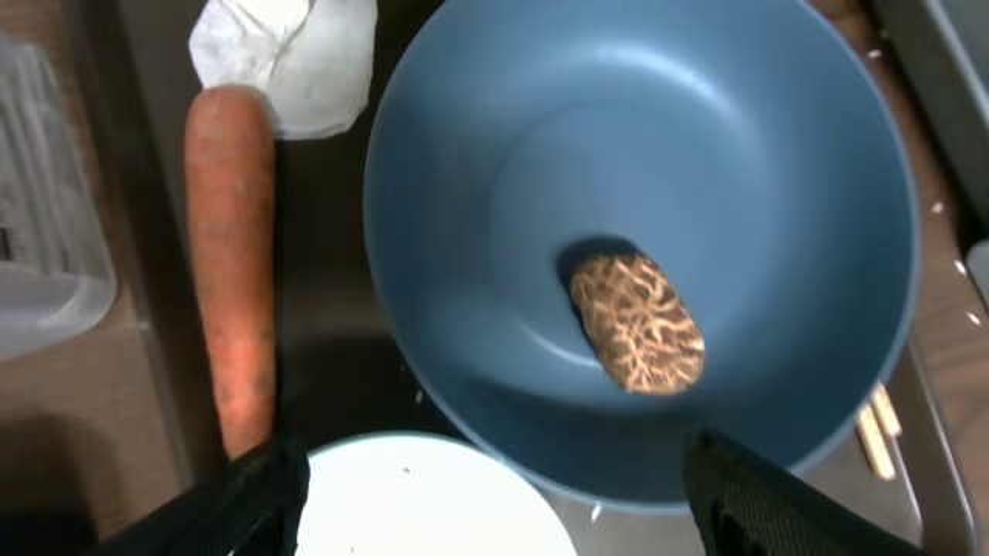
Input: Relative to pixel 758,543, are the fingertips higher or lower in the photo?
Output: higher
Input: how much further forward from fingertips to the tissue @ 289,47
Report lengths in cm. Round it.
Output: 14 centimeters
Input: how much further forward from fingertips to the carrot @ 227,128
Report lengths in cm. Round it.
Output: 11 centimeters
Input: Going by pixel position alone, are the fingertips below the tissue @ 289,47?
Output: yes
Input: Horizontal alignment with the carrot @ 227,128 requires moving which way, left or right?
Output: left
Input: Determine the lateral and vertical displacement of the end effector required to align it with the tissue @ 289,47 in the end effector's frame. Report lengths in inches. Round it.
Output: left by 3 inches / up by 3 inches
